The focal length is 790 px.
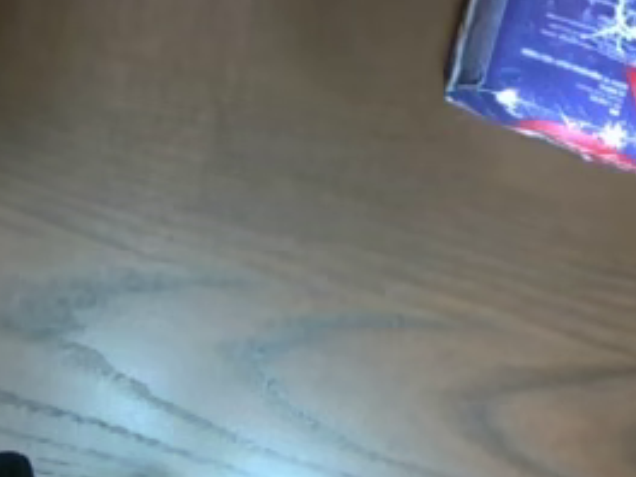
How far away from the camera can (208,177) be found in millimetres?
368

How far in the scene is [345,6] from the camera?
36.5cm

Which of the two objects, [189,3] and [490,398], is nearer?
[189,3]

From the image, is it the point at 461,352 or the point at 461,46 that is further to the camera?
the point at 461,352

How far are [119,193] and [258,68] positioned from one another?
8.5 centimetres

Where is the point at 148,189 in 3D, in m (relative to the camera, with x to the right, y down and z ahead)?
(-0.076, -0.023, 0.367)

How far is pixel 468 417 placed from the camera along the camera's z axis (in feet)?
1.266

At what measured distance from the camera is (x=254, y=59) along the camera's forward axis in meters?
0.365

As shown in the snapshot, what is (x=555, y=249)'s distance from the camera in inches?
15.02

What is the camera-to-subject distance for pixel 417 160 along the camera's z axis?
0.373 metres

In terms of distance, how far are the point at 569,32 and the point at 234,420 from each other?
0.762 ft

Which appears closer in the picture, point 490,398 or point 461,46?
point 461,46

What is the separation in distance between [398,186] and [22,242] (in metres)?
0.171

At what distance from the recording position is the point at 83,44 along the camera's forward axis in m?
0.359

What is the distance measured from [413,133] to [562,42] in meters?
0.086

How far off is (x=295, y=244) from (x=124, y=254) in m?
0.077

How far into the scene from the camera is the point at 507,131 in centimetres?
37.5

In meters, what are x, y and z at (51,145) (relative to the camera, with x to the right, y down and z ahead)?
(-0.117, -0.041, 0.362)

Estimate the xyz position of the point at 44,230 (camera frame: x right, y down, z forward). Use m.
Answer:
(-0.120, -0.004, 0.366)

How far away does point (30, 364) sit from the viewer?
370 millimetres

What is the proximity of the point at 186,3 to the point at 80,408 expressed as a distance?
191 millimetres
